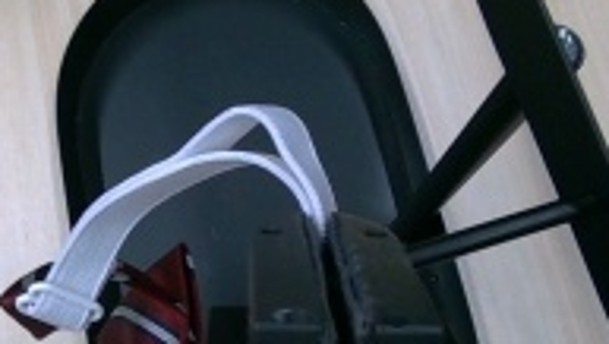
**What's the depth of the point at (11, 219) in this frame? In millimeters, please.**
Looks like 314 mm.

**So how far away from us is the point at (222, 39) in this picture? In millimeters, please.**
Close to 347 mm.

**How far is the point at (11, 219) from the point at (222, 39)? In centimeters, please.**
Looks like 13.6 cm.

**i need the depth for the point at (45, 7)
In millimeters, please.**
It's about 350 mm away.

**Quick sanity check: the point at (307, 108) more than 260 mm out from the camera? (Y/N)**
Y

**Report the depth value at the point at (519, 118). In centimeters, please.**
That's 18.1 cm.

